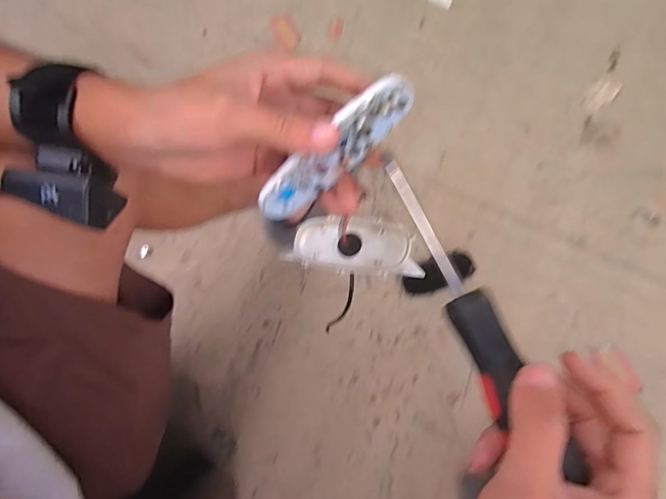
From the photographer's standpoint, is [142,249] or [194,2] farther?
[194,2]

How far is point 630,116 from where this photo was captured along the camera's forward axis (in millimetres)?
761

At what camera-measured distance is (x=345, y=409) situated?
626 mm

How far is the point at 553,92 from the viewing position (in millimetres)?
784

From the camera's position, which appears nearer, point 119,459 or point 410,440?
point 119,459

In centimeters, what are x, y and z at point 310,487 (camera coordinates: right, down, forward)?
(-3.4, 35.9, 60.3)

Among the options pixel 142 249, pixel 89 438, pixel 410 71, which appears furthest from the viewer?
pixel 410 71

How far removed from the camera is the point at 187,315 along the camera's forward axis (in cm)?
66.4

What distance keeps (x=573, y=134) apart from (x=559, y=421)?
0.748m

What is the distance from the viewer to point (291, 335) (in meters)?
0.659

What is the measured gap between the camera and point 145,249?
691 millimetres

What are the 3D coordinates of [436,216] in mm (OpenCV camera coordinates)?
(190, -61, 723)

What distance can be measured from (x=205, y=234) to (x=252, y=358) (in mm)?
223

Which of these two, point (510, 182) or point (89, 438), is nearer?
point (89, 438)

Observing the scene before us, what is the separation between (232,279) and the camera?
26.91 inches

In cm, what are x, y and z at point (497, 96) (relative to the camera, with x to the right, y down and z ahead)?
(33.5, -31.1, 79.2)

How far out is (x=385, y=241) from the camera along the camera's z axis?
1.220 ft

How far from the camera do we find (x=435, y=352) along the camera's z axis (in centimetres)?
64.1

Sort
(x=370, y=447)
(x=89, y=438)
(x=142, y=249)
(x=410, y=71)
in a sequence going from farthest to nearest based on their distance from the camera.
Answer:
(x=410, y=71), (x=142, y=249), (x=370, y=447), (x=89, y=438)

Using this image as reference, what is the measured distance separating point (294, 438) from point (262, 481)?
7.4cm

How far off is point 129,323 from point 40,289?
0.293 feet

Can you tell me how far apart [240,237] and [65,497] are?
42.9 cm

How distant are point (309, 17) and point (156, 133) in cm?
76.4
